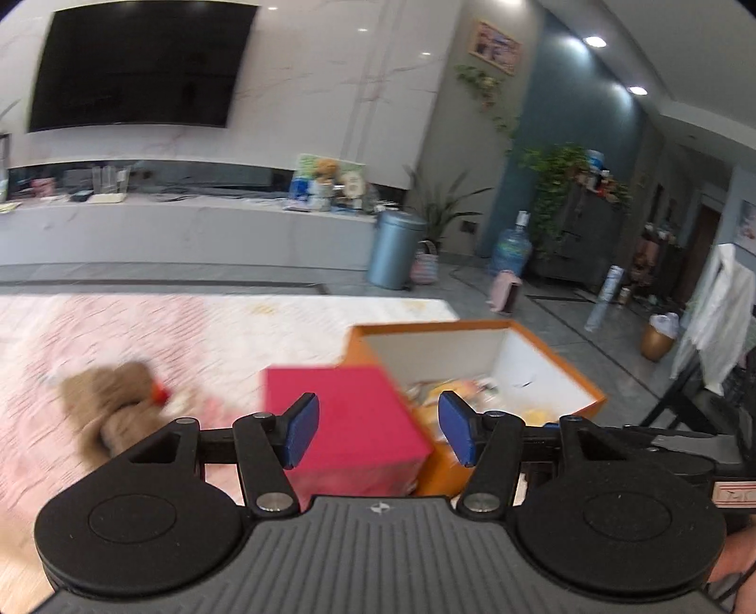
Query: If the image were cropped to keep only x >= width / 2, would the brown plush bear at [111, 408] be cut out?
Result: yes
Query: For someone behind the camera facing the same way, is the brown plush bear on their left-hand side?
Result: yes
